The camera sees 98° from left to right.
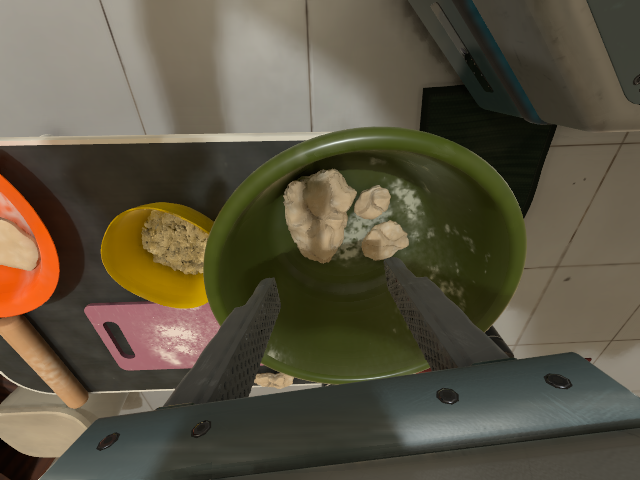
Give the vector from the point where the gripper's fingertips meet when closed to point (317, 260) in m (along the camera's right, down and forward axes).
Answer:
(-0.011, -0.009, 0.103)

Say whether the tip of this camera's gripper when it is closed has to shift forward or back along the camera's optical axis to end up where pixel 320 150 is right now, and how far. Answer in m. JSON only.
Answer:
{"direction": "back", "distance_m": 0.044}

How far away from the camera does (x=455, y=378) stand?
67 mm

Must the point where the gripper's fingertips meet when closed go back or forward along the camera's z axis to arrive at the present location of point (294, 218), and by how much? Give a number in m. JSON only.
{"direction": "forward", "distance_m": 0.071}

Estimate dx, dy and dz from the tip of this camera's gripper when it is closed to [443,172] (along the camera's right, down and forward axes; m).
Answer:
(0.086, -0.083, 0.005)

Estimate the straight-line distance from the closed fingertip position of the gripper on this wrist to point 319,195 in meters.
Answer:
0.092

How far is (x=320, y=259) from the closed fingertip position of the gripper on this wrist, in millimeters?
100

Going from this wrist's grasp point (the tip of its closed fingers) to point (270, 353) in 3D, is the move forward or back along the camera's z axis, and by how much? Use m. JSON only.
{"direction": "forward", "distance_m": 0.062}

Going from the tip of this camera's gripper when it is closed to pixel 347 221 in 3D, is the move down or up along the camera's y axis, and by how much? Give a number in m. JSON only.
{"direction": "up", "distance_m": 0.053}

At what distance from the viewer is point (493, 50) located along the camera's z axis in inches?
12.19

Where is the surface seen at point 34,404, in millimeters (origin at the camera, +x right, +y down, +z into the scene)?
(-660, 380, 640)

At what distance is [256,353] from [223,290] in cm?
9.7

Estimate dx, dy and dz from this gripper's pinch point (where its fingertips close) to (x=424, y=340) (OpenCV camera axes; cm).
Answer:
(3.7, 1.2, -8.5)

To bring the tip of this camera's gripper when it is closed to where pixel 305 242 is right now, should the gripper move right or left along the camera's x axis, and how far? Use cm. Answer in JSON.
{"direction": "left", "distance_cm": 2.4}

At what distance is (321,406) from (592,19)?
0.348m

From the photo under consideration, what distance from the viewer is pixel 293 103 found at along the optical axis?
0.482m

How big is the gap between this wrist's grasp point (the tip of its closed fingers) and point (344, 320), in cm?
14.4

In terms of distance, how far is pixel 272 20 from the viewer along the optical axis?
421mm

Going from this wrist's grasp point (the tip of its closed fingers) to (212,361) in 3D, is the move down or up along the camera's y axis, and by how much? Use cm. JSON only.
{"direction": "down", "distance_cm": 1.7}

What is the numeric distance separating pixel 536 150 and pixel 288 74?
48.8cm
